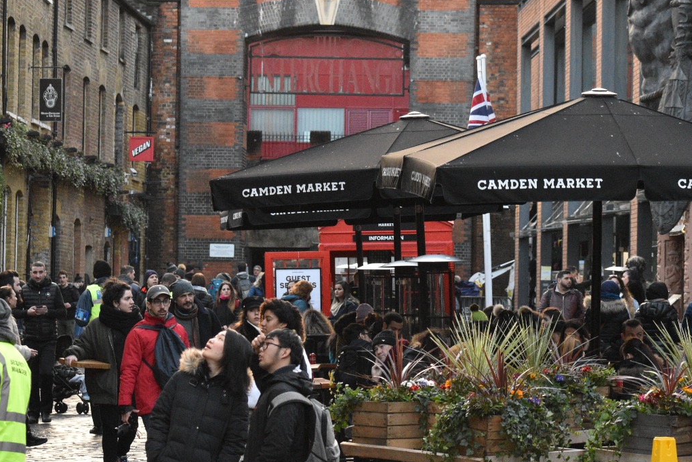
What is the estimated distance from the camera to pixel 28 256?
35.3 m

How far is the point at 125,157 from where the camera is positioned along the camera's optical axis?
148 ft

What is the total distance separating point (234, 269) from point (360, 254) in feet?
94.7

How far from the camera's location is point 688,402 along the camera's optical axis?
27.1ft

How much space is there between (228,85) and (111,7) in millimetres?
4579

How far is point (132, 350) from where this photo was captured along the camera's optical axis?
440 inches

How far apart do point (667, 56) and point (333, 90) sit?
78.8 feet

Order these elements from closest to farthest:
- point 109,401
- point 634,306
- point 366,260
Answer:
point 109,401 → point 634,306 → point 366,260

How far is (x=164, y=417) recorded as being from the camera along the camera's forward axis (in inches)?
287

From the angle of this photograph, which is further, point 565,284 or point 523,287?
point 523,287

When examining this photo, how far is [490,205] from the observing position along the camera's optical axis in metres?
13.7

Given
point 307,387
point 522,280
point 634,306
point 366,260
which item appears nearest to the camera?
point 307,387

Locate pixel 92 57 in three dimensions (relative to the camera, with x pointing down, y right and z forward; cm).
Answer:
(-462, -676, 4137)

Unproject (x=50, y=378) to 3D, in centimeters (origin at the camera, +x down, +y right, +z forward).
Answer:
(164, -330, 1742)

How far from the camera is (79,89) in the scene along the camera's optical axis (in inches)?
1584

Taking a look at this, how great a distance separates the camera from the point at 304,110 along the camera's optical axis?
1840 inches

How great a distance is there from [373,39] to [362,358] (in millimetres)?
35814

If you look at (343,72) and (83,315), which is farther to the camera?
(343,72)

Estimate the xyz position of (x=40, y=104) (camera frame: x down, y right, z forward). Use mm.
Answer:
(-2843, -6864, 34859)

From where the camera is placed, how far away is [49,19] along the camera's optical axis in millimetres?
36971

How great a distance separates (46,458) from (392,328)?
363cm

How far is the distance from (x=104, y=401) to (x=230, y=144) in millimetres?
34186

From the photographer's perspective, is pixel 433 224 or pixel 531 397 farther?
pixel 433 224
